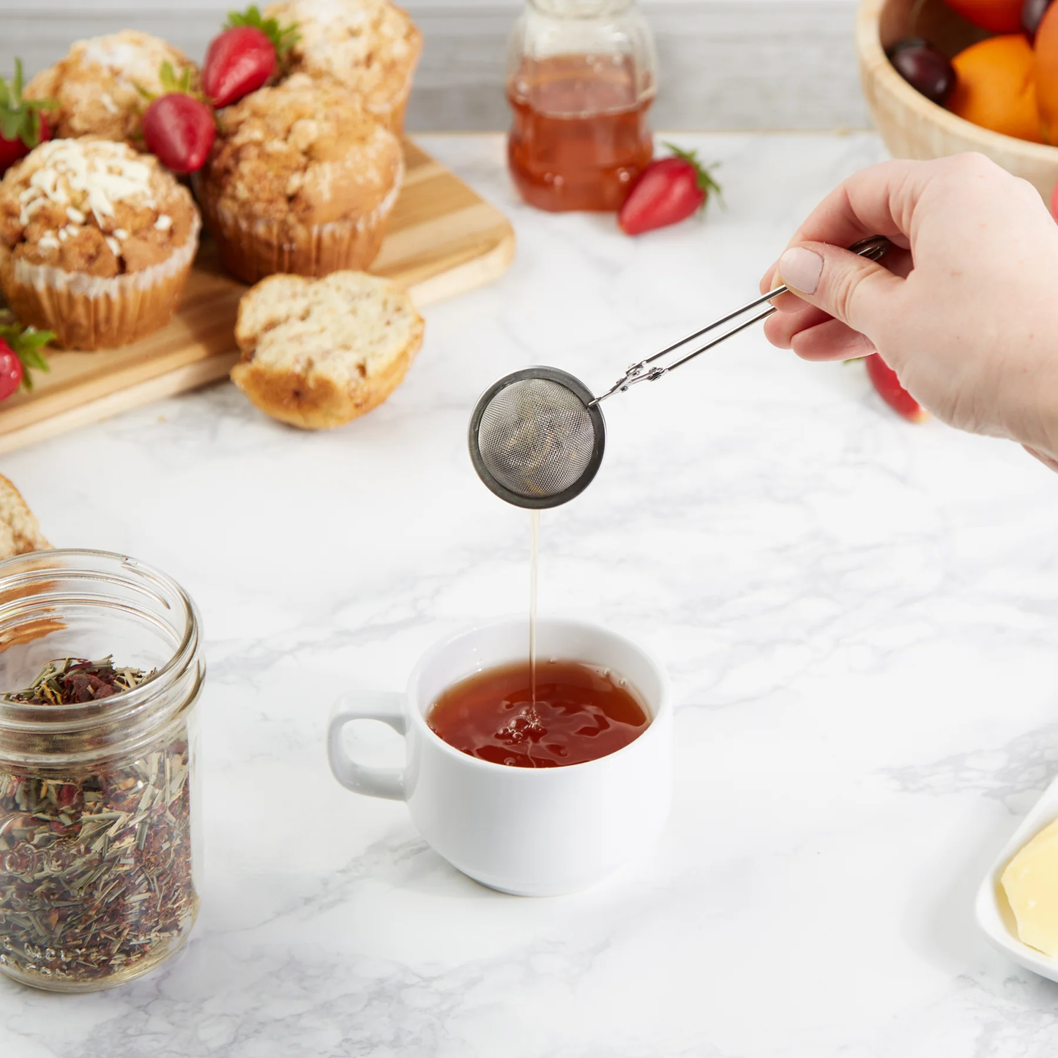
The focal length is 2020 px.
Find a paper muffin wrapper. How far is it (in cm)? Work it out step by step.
Position in the image: (297, 245)
Opposite edges: (217, 241), (384, 237)
Span in pixels = √((384 − 217)² + (241 − 237)²) = 167 px
Actual span ≈ 6.7 cm
Distance = focal length × actual span ÷ span in pixels = 2020 × 6.7 ÷ 167 = 81.0 cm
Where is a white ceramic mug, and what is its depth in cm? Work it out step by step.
Position in the image: (520, 800)
Opposite edges: (330, 730), (670, 796)
Span in pixels = √((670 − 330)² + (796 − 730)²) = 346 px
Actual span ≈ 10.0 cm
Distance = focal length × actual span ÷ span in pixels = 2020 × 10.0 ÷ 346 = 58.4 cm
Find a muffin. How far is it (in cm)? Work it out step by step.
Position in the image: (299, 182)
Opposite edges: (218, 245), (375, 121)
Span in pixels = √((375 − 218)² + (245 − 121)²) = 200 px
Actual span ≈ 8.0 cm
Distance = focal length × actual span ÷ span in pixels = 2020 × 8.0 ÷ 200 = 80.8 cm
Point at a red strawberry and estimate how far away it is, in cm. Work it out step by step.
Position in the image: (179, 125)
Opposite edges: (168, 62), (185, 171)
Span in pixels = √((185 − 168)² + (171 − 62)²) = 110 px
Actual span ≈ 4.4 cm
Distance = focal length × actual span ÷ span in pixels = 2020 × 4.4 ÷ 110 = 80.8 cm
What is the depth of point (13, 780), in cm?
55.5
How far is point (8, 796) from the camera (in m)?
0.56
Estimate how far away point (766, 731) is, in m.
0.65
